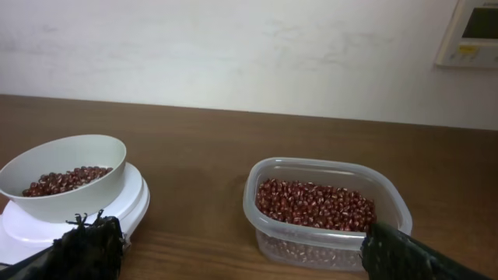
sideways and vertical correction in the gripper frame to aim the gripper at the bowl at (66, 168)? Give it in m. left: 0.23 / down: 0.10
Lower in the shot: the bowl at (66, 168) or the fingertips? the fingertips
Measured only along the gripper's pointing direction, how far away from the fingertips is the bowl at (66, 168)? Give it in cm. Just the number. 20
